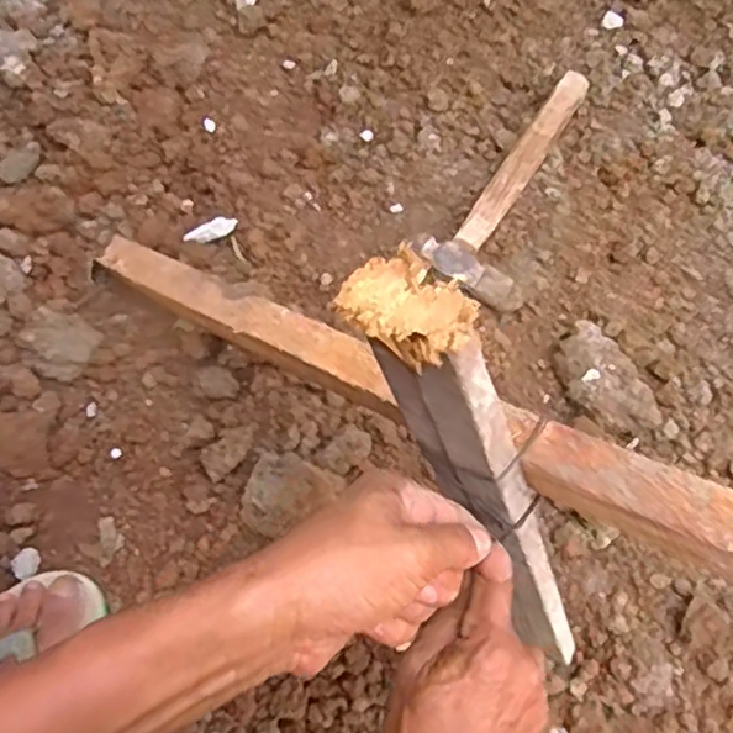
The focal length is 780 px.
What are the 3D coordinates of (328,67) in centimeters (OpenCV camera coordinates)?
(-4.1, -32.7, 85.8)

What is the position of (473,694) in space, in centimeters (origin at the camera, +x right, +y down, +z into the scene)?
(5.5, 16.8, 40.2)

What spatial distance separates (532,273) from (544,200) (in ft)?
0.270

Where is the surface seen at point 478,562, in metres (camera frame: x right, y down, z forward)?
(0.055, 0.096, 0.387)

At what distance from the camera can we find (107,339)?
0.736 m

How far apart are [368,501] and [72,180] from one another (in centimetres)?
58.5

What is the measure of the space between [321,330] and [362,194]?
292 mm

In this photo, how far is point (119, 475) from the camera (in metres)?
0.684

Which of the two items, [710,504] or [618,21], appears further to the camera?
[618,21]

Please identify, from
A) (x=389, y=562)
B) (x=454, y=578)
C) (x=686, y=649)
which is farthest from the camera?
(x=686, y=649)

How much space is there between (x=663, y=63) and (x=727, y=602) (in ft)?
1.892

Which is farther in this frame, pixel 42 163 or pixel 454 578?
pixel 42 163

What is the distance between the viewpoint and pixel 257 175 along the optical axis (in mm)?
790

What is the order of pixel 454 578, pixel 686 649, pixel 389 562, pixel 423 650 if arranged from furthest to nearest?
pixel 686 649 > pixel 423 650 > pixel 454 578 > pixel 389 562

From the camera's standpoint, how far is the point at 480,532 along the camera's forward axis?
0.397 meters

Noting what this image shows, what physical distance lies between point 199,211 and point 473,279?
287 millimetres

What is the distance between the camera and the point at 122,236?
77.7 cm

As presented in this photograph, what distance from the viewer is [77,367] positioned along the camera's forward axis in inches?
28.41

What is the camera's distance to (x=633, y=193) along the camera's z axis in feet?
2.612

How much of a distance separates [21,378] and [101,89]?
0.999 ft

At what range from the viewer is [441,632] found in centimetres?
43.3

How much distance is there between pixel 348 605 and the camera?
331mm
